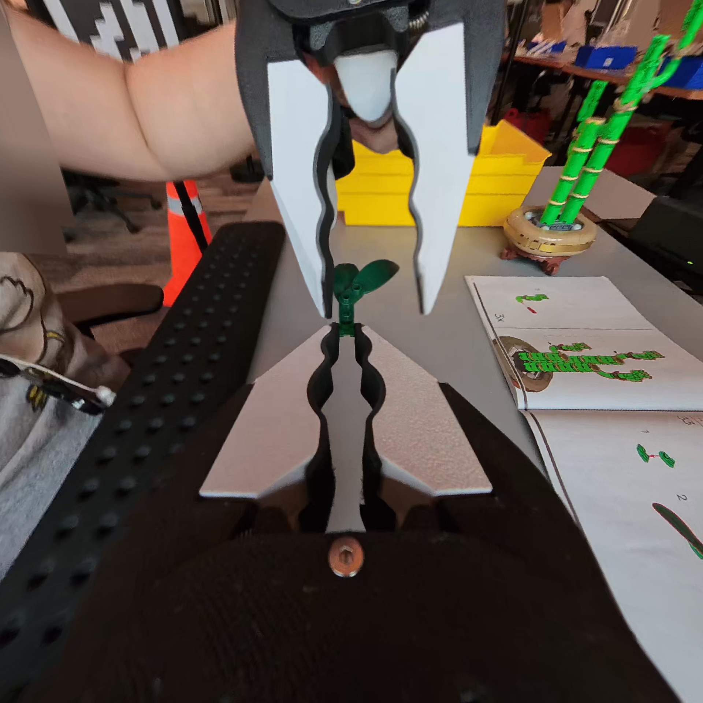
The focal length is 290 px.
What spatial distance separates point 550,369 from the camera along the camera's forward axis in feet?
0.873

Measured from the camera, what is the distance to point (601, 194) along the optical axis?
55.7 centimetres

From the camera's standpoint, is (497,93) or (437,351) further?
(497,93)

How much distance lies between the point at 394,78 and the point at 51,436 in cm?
32.0

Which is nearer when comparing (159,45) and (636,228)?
(636,228)

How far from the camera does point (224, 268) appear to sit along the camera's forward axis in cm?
36.1

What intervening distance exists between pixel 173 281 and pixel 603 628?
1.570m

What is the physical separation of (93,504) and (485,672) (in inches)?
9.14

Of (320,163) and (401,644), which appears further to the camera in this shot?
(320,163)

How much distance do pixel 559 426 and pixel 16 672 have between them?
1.116 ft

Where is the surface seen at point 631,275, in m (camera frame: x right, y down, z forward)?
(0.359, -0.098, 0.377)

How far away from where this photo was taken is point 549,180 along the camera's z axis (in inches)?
23.99

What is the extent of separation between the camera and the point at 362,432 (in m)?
0.235

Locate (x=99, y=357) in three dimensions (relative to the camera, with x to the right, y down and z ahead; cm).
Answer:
(-26.3, 0.6, 30.8)

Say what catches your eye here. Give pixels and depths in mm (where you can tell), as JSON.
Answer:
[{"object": "tan pot", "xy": [551, 228], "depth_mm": 362}, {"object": "black perforated strip", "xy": [152, 380], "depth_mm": 248}, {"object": "open instruction booklet", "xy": [589, 361], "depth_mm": 272}, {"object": "grey table", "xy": [437, 323], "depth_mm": 321}, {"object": "yellow bin", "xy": [494, 182], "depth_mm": 417}, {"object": "orange cone", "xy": [186, 228]}]

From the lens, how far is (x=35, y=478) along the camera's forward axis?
0.702 ft

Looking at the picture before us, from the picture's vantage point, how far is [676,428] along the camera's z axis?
0.224 meters

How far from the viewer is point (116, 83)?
0.246m
